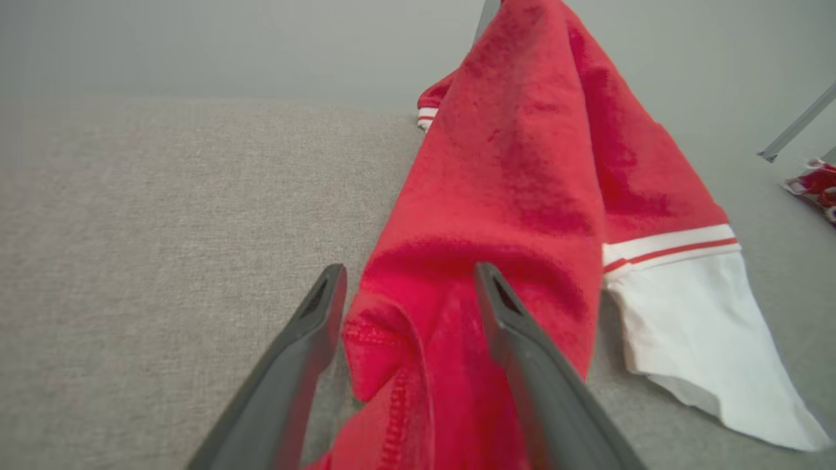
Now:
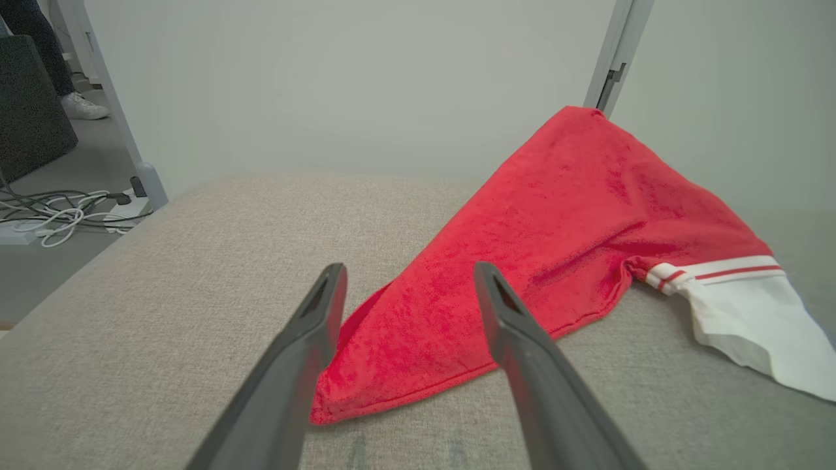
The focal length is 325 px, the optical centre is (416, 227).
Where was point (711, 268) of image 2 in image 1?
[659, 244]
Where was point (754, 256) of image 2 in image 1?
[710, 227]
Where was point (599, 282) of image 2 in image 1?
hidden
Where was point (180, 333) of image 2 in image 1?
out of view
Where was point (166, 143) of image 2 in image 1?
out of view
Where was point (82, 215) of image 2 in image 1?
out of view
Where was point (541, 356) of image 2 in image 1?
on the gripper
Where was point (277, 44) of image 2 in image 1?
out of view
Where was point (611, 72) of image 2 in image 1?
out of view
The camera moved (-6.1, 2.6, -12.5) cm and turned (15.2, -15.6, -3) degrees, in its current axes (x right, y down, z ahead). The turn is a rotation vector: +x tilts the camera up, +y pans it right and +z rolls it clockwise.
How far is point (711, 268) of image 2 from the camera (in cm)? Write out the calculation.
Same point in image 1: (659, 244)
Lens distortion: too large to triangulate
Estimated depth ~ 25.1 cm
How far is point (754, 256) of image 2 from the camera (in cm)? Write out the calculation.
Same point in image 1: (710, 227)
Lens distortion: too large to triangulate
Estimated depth ~ 24.5 cm
